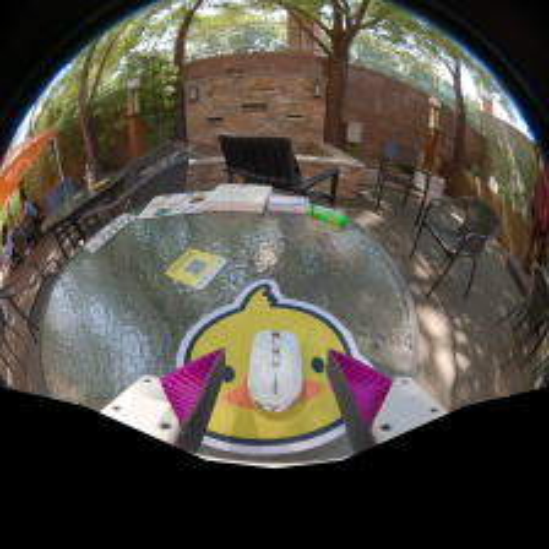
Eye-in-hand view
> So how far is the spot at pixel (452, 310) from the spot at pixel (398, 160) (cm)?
189.0 cm
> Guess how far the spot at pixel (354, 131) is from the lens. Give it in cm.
338.7 cm
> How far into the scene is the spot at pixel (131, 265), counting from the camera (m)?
0.355 m
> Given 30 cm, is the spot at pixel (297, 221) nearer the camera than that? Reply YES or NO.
NO
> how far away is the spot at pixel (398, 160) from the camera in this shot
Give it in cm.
203.6 cm
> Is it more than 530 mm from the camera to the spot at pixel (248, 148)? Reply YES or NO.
YES
